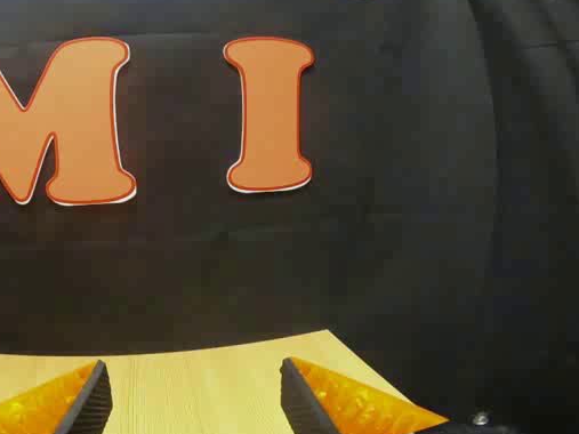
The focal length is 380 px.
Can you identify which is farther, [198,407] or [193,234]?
[193,234]

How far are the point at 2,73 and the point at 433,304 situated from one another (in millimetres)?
992

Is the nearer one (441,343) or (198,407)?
(198,407)

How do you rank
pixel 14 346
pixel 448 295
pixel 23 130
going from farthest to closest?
1. pixel 448 295
2. pixel 14 346
3. pixel 23 130

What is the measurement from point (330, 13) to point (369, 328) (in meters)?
0.797

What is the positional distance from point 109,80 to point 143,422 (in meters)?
0.628

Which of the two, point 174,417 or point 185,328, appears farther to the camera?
point 185,328

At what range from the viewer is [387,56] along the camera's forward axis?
72.7 centimetres

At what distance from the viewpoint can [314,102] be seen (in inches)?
26.34

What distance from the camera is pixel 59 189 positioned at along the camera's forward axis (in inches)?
19.88

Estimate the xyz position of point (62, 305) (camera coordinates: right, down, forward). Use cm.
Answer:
(-40.4, 19.3, 56.0)

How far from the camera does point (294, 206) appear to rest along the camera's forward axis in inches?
27.37

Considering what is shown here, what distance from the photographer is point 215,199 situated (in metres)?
0.626

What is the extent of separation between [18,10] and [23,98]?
19.3 centimetres

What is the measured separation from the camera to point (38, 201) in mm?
496

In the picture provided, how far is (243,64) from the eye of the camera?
59.4 cm

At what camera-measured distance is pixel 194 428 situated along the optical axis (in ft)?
1.491

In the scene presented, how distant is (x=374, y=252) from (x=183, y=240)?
1.386 feet

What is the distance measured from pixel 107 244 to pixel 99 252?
0.022 m

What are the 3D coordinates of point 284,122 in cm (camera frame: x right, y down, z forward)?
(-0.3, -19.3, 65.1)

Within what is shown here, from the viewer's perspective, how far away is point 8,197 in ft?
1.544

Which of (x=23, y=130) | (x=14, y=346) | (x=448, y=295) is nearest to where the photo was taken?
(x=23, y=130)

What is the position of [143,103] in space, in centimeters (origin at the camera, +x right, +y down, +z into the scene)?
(-23.0, -21.3, 53.7)
